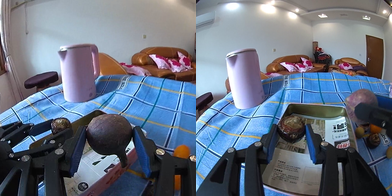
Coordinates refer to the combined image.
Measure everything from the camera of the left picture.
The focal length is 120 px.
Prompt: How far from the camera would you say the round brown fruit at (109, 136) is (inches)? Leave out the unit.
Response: 4.1

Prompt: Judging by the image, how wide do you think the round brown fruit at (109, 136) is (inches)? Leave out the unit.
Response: 1.7

